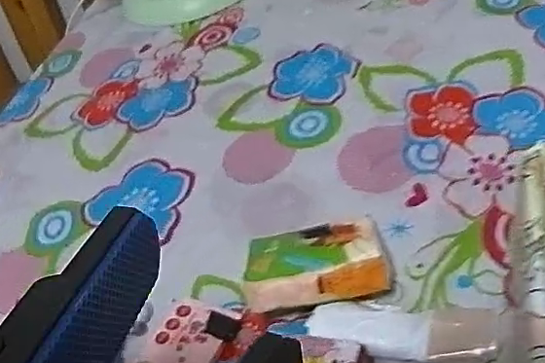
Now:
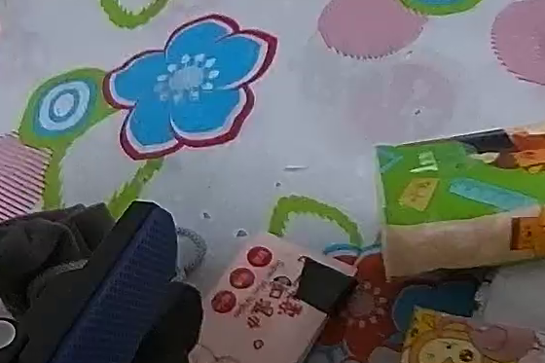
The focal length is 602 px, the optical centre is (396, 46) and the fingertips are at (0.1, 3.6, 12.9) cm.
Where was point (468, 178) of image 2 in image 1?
[294, 253]
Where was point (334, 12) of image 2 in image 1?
[233, 151]
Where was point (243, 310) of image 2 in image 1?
[173, 341]
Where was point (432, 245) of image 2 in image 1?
[272, 293]
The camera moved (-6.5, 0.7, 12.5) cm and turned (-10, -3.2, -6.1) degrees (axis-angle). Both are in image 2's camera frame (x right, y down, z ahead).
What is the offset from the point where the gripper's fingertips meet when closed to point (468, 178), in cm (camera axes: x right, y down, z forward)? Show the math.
Same point in image 1: (294, 253)
Lens distortion: too large to triangulate
Depth ~ 17.8 cm
Right of the camera = (x - centre x) * depth / focal length = (468 - 396) * 17.8 / 602 = 2.1 cm
Down from the camera = (y - centre y) * depth / focal length = (178 - 46) * 17.8 / 602 = 3.9 cm
Offset = (right, down, depth) - fingertips = (2.1, 3.9, 17.8) - (0.1, 3.6, 12.9) = (2.0, 0.3, 4.9) cm
If I closed now, would that point be between the fingertips? no
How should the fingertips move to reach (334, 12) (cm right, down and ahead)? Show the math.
Same point in image 1: (233, 151)
Lens distortion: too large to triangulate
Depth ~ 30.0 cm
Right of the camera = (x - centre x) * depth / focal length = (334 - 396) * 30.0 / 602 = -3.1 cm
Down from the camera = (y - centre y) * depth / focal length = (12 - 46) * 30.0 / 602 = -1.7 cm
Offset = (right, down, depth) - fingertips = (-3.1, -1.7, 30.0) - (0.1, 3.6, 12.9) = (-3.2, -5.3, 17.1) cm
If I closed now, would that point be between the fingertips? no
